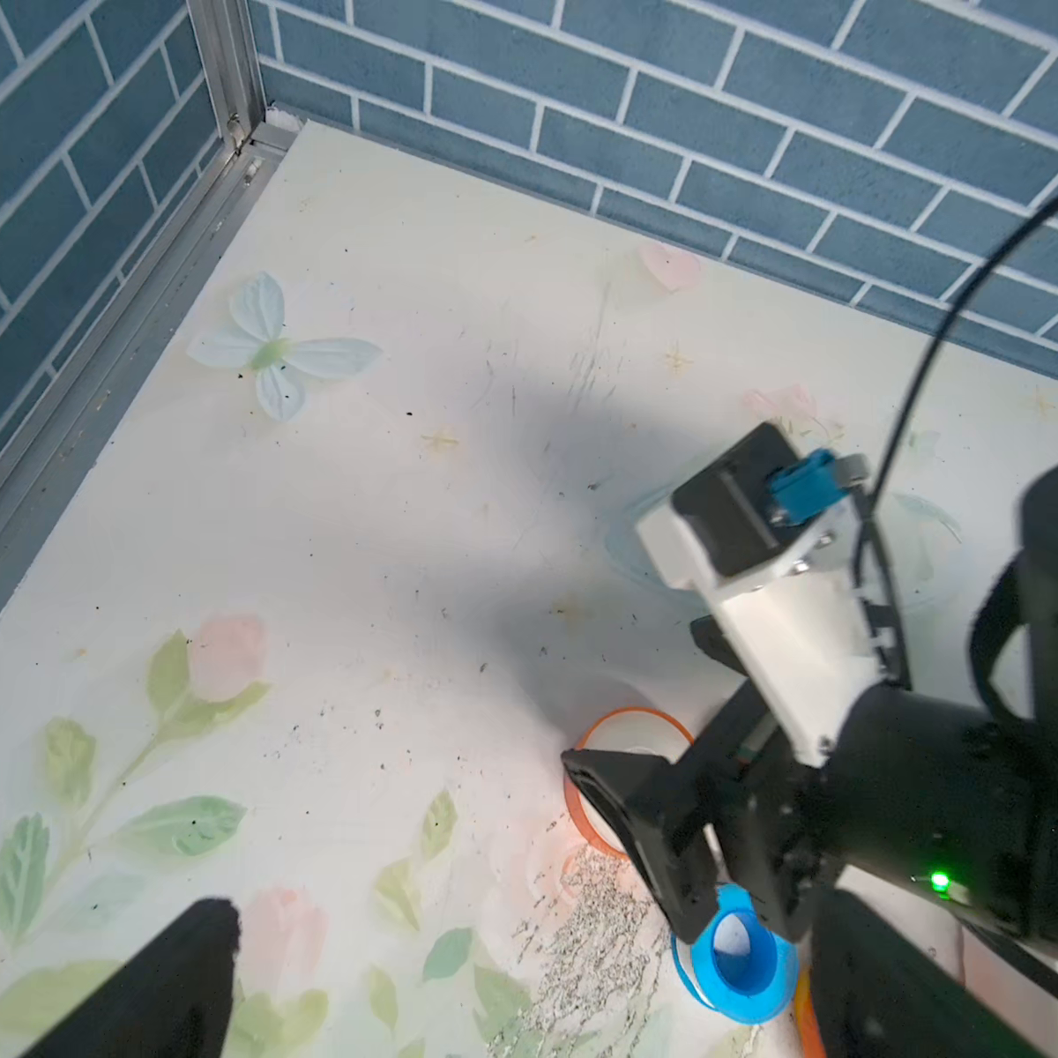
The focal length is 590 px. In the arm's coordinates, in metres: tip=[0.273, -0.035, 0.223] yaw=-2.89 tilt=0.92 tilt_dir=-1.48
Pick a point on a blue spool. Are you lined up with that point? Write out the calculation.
Blue spool: pixel (747, 982)
Going straight down, the gripper lands at: (430, 876)
Gap right in the picture ≈ 0.155 m
Gap up in the picture ≈ -0.046 m
Picture right, in the arm's axes = (cos(yaw), sin(yaw)) = (cos(-2.89), sin(-2.89)) = (-0.969, -0.249)
Picture up, in the arm's axes = (-sin(yaw), cos(yaw)) = (0.249, -0.969)
Move = gap right × picture right + gap up × picture up = 0.155 × (-0.969, -0.249) + (-0.046) × (0.249, -0.969) = (-0.162, 0.006) m
New position = tip + move = (0.273, -0.035) + (-0.162, 0.006) = (0.111, -0.029) m
Length of the move = √((-0.162)² + 0.006²) = 0.162 m
Lined up (within 0.02 m)? 0.162 ≥ 0.02, so no
